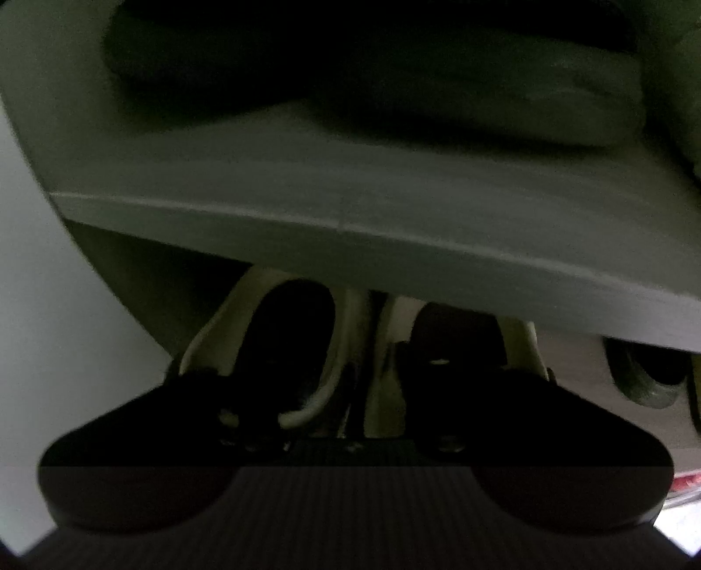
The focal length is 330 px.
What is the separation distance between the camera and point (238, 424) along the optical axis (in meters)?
0.063

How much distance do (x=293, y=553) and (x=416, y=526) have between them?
1.8 cm

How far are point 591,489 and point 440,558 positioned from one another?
3.2 cm

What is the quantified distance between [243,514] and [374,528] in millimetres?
20

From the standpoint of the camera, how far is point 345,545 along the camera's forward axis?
0.035m

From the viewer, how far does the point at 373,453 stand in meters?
0.055

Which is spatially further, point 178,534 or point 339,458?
point 339,458

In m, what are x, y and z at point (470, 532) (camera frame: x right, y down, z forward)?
(0.017, 0.037, 0.036)

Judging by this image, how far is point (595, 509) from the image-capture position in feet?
0.109

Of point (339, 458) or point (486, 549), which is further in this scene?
point (339, 458)

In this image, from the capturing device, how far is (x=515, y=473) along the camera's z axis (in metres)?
0.047

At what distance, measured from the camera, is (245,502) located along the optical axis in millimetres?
42

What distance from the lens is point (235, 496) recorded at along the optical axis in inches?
1.67

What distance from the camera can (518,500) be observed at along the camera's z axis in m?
0.041

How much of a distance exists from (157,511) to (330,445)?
35 mm

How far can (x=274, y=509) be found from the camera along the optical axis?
41mm

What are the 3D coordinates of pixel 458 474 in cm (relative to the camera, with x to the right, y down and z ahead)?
(1.8, 3.3, 4.8)

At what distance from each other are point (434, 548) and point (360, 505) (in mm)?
14

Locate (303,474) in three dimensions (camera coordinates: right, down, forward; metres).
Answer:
(-0.009, 0.033, 0.049)
